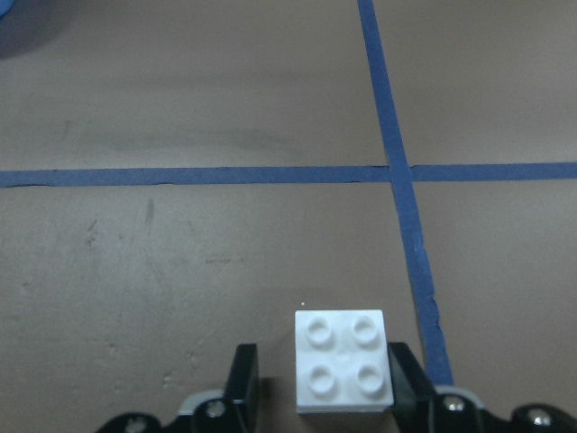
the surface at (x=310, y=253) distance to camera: 183 mm
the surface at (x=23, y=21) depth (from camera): 266 mm
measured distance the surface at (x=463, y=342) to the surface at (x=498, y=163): 95 mm
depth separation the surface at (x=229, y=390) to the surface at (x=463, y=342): 41 mm
